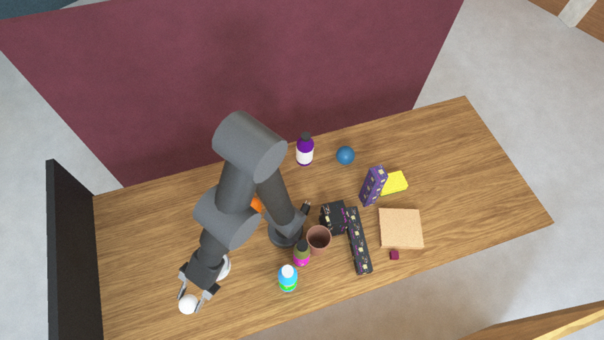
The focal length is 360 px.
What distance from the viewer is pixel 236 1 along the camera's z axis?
39.31 inches

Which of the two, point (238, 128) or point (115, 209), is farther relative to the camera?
point (115, 209)

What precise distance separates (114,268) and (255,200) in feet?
1.462

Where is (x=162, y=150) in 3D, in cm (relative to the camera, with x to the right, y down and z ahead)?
(-55.1, -7.9, 144.5)

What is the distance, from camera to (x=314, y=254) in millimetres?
1068

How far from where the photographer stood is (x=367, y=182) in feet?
3.496

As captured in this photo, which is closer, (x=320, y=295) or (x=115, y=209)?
(x=320, y=295)

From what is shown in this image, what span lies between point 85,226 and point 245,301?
508 mm

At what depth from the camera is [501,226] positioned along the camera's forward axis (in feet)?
3.780

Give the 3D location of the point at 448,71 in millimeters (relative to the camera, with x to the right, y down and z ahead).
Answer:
(966, -646, 2405)

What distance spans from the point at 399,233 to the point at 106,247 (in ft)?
2.861

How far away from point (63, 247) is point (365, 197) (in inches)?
32.23

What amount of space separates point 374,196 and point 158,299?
68.7 cm

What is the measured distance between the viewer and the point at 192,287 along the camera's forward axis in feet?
3.389

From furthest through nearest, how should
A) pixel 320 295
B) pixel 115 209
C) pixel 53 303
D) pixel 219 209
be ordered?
pixel 115 209 > pixel 320 295 > pixel 53 303 > pixel 219 209

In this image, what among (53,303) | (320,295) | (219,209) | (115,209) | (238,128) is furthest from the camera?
(115,209)

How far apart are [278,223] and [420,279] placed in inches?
42.64

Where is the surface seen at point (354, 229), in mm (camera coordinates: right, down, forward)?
(156, 177, 1092)

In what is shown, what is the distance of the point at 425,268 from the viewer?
1.079 meters

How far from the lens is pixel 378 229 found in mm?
1131

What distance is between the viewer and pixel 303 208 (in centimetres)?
111.8

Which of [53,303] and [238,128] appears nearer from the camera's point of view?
[238,128]

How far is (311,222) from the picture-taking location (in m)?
1.138
